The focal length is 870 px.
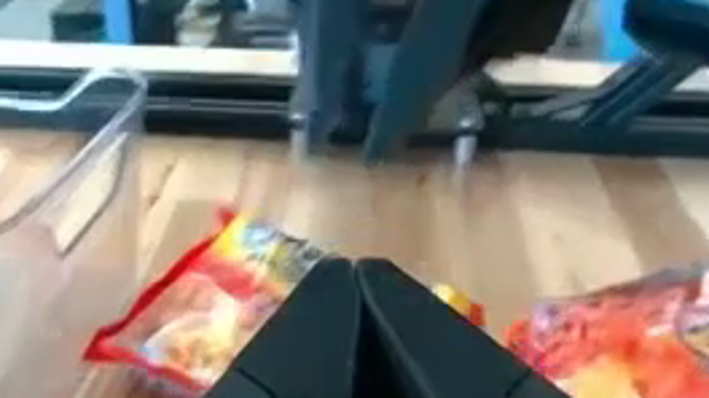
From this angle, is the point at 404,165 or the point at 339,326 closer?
the point at 339,326

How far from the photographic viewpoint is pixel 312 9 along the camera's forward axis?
17.2 centimetres

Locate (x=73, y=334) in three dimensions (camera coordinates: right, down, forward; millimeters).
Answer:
(-130, 62, 396)

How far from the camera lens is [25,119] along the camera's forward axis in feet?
1.953

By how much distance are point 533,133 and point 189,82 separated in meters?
0.251

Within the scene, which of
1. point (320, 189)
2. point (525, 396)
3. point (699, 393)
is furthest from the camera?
point (320, 189)

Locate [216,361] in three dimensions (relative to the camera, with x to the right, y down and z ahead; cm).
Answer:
(-5.5, 6.3, 34.0)

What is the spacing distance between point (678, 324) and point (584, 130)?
250 millimetres

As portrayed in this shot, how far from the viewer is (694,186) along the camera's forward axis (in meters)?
0.556

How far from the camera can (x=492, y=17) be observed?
0.199m

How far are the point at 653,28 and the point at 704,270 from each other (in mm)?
198

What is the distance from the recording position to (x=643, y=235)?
500 millimetres

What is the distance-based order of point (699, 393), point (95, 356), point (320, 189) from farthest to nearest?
point (320, 189) → point (95, 356) → point (699, 393)

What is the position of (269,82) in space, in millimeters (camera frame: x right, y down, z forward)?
(-64, -87, 639)

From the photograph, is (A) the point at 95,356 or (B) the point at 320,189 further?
(B) the point at 320,189

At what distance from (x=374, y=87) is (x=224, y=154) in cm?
41.3

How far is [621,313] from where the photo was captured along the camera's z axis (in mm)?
358

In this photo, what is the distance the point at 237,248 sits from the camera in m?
0.403

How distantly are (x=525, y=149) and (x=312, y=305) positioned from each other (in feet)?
1.697

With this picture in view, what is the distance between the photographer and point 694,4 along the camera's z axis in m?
0.224

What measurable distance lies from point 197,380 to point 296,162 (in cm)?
24.7

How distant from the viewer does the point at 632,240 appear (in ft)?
1.619

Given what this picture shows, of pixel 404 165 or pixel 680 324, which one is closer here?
pixel 680 324
